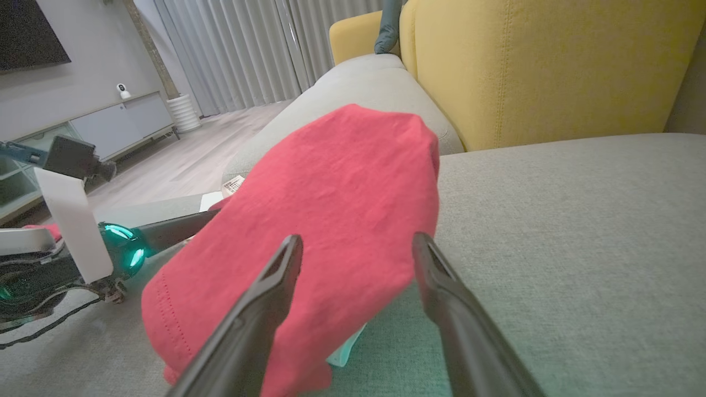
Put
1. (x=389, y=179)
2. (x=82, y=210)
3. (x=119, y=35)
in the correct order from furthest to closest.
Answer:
(x=119, y=35), (x=82, y=210), (x=389, y=179)

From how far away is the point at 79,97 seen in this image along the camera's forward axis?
2.189 m

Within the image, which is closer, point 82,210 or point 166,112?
point 82,210

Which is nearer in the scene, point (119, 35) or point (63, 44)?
point (63, 44)

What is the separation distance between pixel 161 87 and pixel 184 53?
2.350ft

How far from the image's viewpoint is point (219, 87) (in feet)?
11.612

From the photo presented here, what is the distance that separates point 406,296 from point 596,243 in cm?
13.8

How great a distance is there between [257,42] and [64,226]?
3850 mm

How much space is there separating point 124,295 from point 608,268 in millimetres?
369

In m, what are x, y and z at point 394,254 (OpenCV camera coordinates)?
(0.019, 0.015, 0.123)

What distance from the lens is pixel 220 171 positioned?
1684mm

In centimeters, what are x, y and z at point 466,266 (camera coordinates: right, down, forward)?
(7.8, 3.2, 18.6)

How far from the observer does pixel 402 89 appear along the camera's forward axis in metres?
0.880

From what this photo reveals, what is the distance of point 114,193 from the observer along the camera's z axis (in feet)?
5.818

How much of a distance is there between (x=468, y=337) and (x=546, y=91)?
1.606 ft

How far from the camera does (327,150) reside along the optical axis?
15.7 centimetres

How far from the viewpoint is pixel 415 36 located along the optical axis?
127.7cm

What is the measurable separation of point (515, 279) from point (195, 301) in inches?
7.31

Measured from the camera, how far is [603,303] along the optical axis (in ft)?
0.486

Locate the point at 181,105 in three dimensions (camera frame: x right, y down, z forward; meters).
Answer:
(-1.896, -1.276, 2.951)

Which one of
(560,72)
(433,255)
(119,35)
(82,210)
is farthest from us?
(119,35)

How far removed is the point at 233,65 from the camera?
3.377m

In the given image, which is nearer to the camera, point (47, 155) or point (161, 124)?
point (47, 155)
